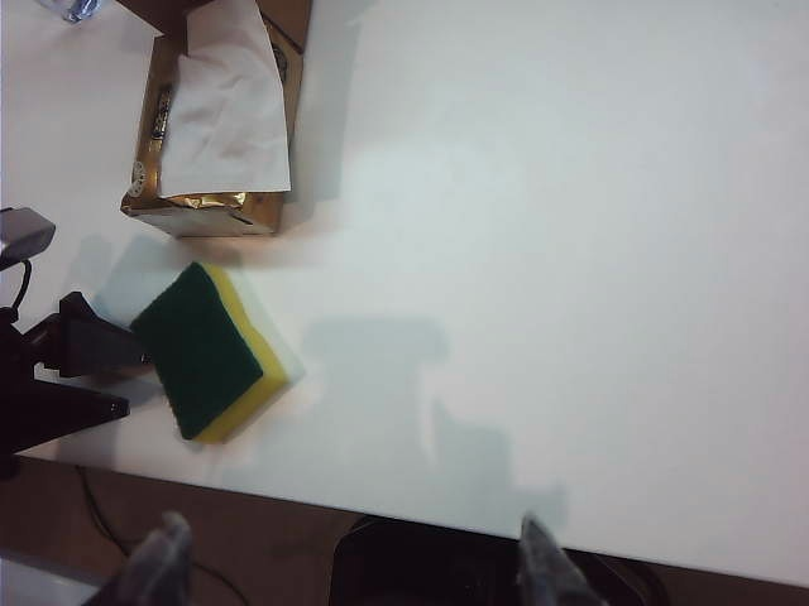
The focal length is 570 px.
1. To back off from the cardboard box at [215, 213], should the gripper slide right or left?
Right
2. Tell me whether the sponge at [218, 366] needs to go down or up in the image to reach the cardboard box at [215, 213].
Up
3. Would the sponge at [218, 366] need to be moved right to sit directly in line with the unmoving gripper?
Yes
